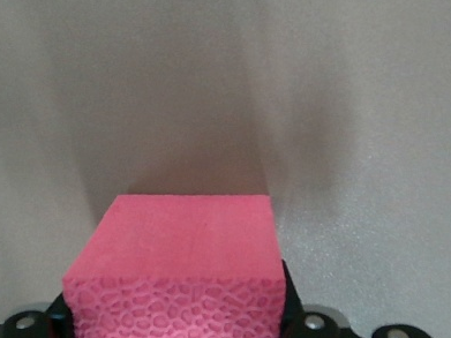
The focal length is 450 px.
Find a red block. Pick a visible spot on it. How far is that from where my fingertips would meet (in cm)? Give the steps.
Where the fingertips would meet: pixel (185, 296), depth ≈ 16.4 cm
Red block: pixel (178, 317), depth ≈ 11.8 cm
Ahead = object depth − fingertip depth = 11.8 − 16.4 = -4.6 cm
Right of the fingertips ≈ 0.1 cm
Down from the fingertips ≈ -1.2 cm
Total distance = √(ahead² + right² + down²) = √((-4.6)² + 0.1² + (-1.2)²) = 4.8 cm
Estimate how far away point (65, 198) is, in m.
0.179
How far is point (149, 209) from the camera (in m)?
0.160
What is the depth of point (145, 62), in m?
0.165
